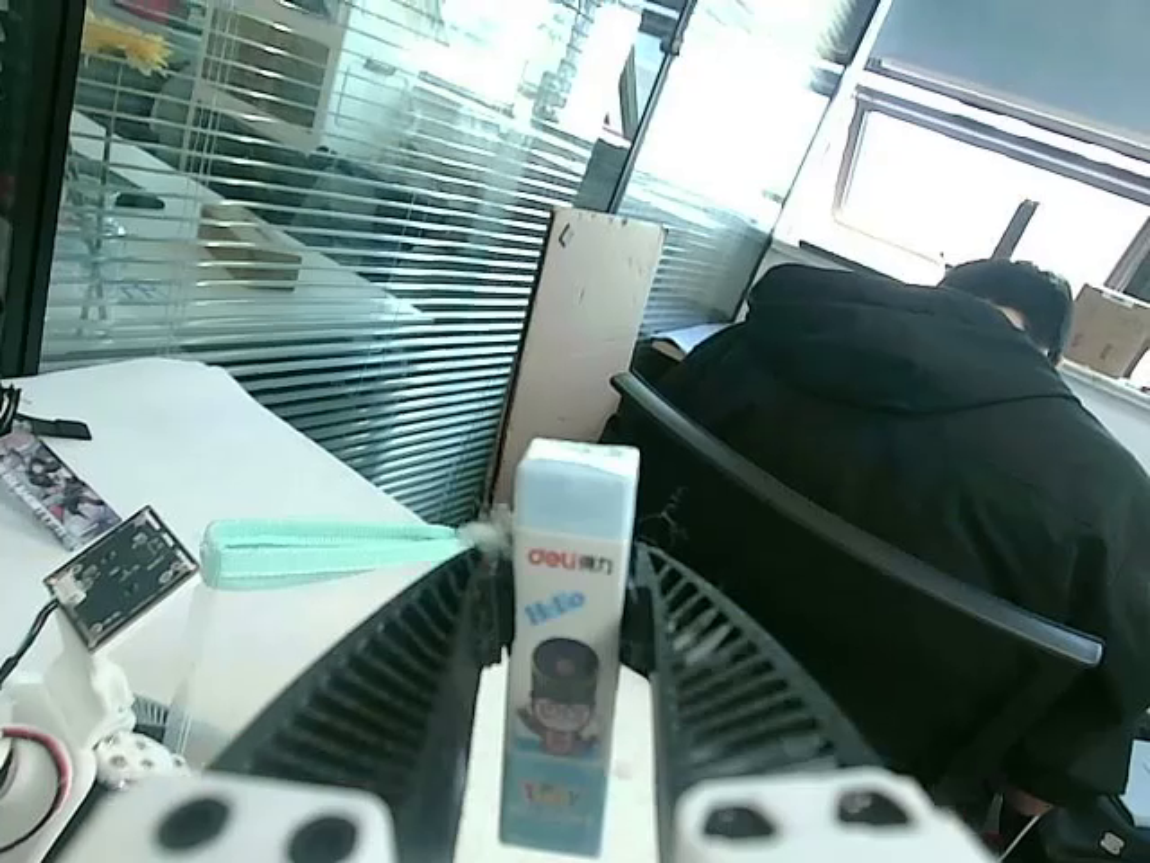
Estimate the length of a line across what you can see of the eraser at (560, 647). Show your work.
True size ≈ 1.7 cm
Edges: (512, 643), (618, 653)
Size in the image = √((618 − 512)² + (653 − 643)²) = 106 px
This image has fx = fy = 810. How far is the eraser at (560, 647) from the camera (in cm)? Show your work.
Depth = focal length × true size / size in the image = 810 × 1.7 / 106 = 13.0 cm
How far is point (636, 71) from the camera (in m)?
1.33
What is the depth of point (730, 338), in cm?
95.6
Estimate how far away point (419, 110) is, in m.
1.01
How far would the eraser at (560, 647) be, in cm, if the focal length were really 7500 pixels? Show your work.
Depth = focal length × true size / size in the image = 7500 × 1.7 / 106 = 120.3 cm
